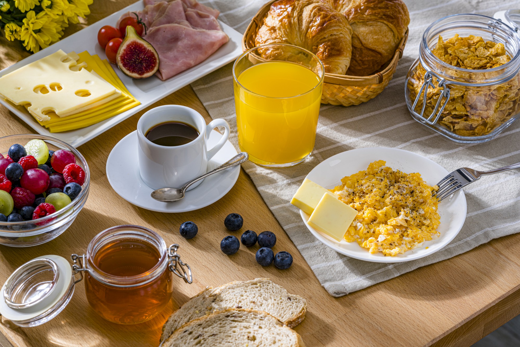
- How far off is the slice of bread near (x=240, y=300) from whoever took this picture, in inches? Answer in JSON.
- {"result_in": 22.4}
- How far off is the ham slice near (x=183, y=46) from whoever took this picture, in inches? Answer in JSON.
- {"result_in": 30.8}
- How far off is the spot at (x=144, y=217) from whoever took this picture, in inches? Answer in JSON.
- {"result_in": 25.4}
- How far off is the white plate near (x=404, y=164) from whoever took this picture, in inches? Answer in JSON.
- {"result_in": 26.6}
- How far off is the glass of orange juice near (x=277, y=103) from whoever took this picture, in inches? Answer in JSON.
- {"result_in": 24.9}
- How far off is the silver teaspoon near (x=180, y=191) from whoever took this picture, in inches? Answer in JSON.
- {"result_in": 25.1}
